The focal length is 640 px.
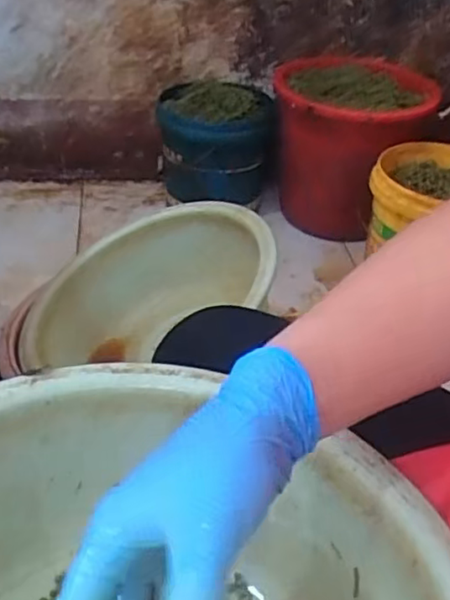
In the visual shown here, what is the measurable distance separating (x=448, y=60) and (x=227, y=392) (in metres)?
1.46

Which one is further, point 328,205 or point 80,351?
point 328,205

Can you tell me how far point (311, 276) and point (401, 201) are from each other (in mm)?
279

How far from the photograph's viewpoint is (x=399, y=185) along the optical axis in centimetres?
115.3

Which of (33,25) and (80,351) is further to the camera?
(33,25)

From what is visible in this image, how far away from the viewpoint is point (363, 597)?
387mm

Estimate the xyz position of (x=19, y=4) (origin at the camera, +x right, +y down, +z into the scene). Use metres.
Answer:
(-0.430, -0.618, 1.341)

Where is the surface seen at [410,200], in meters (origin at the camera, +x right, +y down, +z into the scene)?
(0.331, -0.177, 1.123)

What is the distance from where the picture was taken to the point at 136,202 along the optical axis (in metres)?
1.52

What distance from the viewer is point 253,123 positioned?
1347mm

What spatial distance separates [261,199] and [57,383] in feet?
3.64

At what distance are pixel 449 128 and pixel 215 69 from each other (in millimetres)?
564

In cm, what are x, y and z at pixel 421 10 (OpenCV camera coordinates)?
(46.0, -67.8, 148.2)

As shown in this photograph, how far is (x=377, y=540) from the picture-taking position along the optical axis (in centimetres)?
37.6

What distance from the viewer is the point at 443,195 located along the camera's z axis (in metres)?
1.16

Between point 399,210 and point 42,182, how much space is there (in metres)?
0.90

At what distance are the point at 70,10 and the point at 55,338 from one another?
745mm

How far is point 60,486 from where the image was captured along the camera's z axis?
450mm

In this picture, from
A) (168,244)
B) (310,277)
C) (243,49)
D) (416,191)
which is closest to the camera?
(168,244)

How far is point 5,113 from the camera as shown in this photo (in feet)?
4.89

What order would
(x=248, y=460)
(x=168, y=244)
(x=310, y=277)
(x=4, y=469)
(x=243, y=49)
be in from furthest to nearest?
1. (x=243, y=49)
2. (x=310, y=277)
3. (x=168, y=244)
4. (x=4, y=469)
5. (x=248, y=460)

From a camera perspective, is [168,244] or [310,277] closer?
[168,244]

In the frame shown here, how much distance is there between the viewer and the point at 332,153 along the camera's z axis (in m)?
1.25
